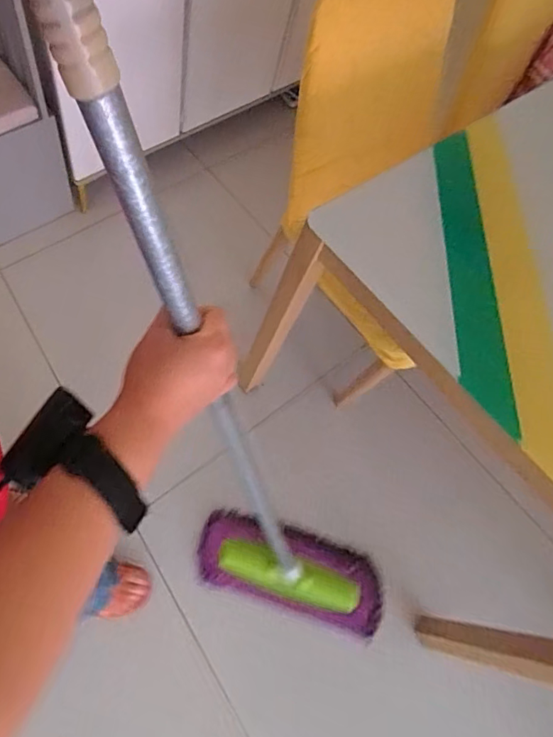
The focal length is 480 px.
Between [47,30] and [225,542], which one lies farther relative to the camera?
[225,542]

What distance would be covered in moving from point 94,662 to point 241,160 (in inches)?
57.02

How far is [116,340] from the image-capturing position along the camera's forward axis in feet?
4.662

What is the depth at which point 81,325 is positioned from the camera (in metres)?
1.386

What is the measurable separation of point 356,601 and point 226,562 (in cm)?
28.1

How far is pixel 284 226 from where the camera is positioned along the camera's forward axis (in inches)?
42.51

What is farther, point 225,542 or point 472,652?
point 225,542

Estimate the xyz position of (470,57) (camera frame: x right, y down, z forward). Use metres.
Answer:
(0.420, -0.675, 0.999)

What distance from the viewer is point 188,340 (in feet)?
1.230

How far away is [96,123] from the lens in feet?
0.682

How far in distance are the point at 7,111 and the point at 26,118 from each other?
2.20 inches

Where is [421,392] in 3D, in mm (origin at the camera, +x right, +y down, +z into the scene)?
(344, 27, 1374)

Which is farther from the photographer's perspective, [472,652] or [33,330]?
[33,330]

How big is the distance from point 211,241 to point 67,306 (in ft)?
1.846

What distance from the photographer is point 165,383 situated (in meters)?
0.365

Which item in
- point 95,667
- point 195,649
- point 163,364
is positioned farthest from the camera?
point 195,649

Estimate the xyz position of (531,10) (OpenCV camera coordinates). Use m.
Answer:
(0.506, -0.710, 0.915)

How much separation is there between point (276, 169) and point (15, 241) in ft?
3.144

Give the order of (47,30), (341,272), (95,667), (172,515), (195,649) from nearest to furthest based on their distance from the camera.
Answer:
(47,30), (341,272), (95,667), (195,649), (172,515)

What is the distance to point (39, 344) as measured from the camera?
131.7 cm

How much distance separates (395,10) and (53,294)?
1.144 meters

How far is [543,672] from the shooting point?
925 millimetres

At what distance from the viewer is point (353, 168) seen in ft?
3.230
